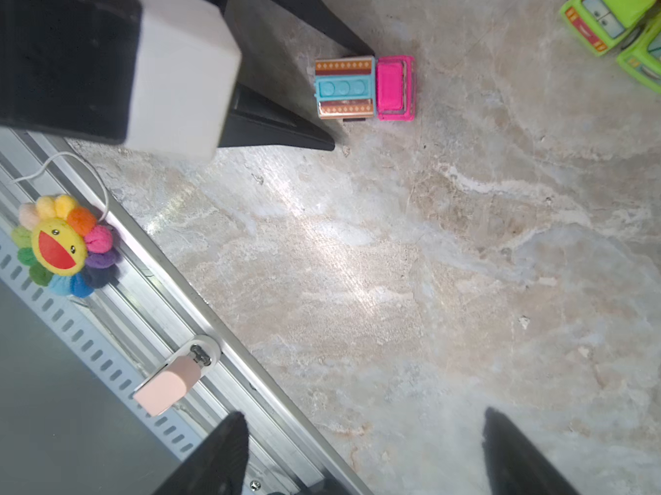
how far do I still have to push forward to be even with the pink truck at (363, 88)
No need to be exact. 0.12 meters
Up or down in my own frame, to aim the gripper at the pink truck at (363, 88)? up
